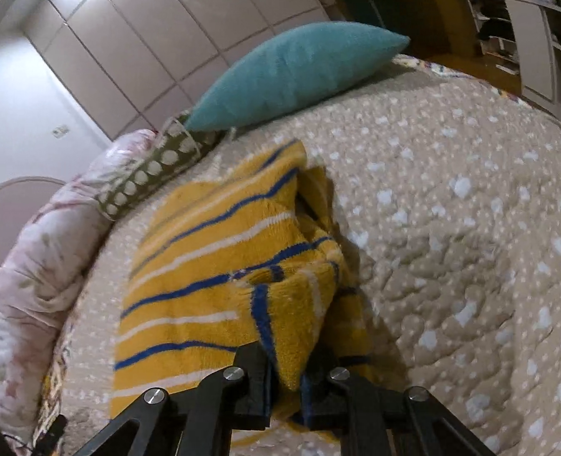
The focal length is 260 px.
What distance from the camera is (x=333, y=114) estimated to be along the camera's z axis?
345 millimetres

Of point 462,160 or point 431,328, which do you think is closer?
point 431,328

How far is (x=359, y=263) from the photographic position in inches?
6.87

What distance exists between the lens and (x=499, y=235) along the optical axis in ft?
0.41

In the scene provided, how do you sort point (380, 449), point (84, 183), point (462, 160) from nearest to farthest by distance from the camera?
point (380, 449)
point (462, 160)
point (84, 183)

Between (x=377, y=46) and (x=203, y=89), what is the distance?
74.26 inches

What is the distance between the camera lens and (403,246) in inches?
6.45

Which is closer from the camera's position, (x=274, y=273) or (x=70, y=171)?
(x=274, y=273)

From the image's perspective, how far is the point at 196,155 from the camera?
0.52 m

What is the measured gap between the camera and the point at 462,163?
0.18 m

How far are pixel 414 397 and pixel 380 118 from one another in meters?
0.31

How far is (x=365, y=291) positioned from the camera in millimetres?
158

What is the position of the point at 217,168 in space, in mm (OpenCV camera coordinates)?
(-113, -110, 450)

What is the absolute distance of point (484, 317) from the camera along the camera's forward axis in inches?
4.10

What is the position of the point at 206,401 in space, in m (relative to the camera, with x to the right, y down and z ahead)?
(-0.023, 0.051, 0.062)

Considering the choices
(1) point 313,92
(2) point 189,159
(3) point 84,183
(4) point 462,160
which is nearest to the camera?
(4) point 462,160

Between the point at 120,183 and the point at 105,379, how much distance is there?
0.49m

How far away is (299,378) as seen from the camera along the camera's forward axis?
8.0 centimetres

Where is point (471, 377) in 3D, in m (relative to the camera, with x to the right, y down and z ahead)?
(0.101, 0.075, 0.088)

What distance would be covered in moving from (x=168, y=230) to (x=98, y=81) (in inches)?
92.45

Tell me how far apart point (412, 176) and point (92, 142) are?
2.43 metres

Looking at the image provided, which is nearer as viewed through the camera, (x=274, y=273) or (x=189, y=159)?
(x=274, y=273)

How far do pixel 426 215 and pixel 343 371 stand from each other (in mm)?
139
